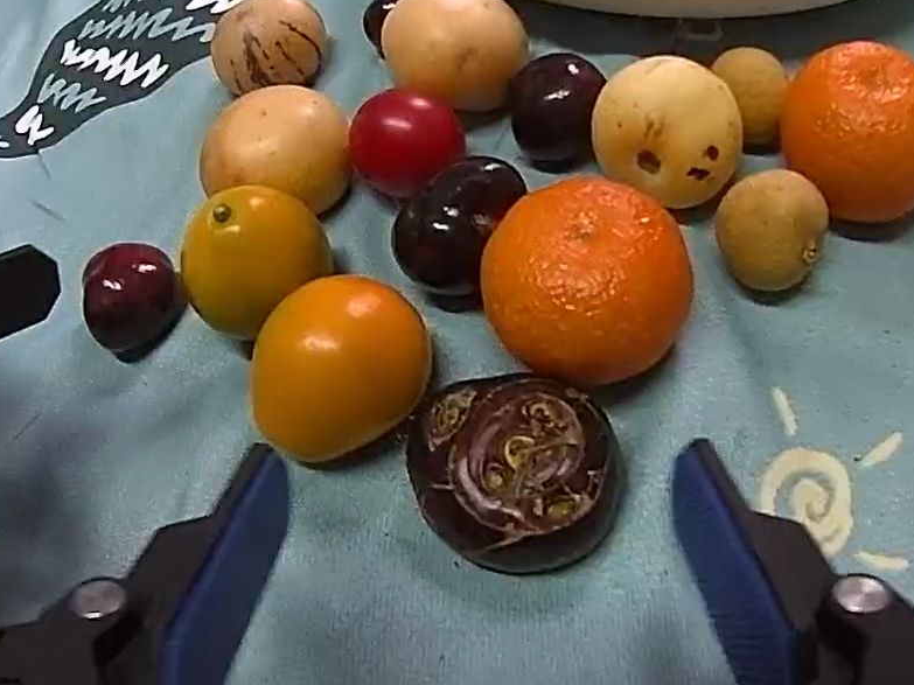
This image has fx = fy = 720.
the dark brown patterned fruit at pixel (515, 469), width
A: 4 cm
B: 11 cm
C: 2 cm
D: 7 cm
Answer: A: 4 cm
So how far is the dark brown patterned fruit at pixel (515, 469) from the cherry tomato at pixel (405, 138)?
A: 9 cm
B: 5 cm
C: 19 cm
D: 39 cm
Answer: A: 9 cm
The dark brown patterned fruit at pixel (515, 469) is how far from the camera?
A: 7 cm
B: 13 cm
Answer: B: 13 cm
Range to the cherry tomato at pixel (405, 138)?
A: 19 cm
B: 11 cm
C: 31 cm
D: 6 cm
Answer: A: 19 cm
